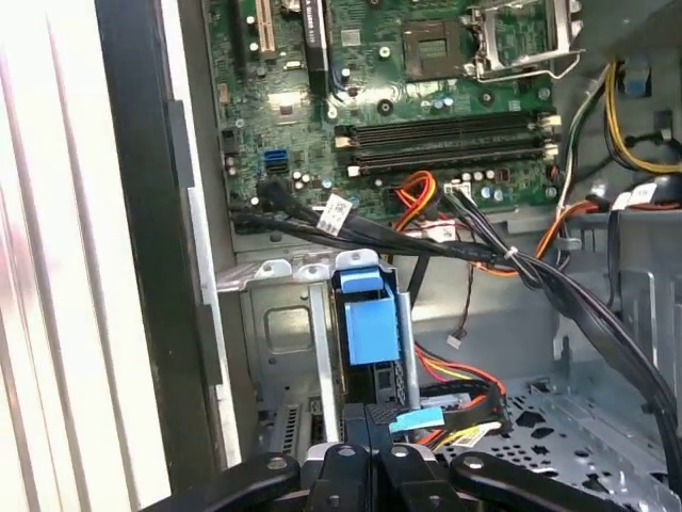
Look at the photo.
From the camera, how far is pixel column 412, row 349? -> 18.6 centimeters
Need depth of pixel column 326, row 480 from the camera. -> 9.7 centimeters
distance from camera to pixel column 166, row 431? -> 15.8 centimeters
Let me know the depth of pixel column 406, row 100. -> 30.4 centimeters
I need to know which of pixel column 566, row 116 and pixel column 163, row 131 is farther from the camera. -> pixel column 566, row 116
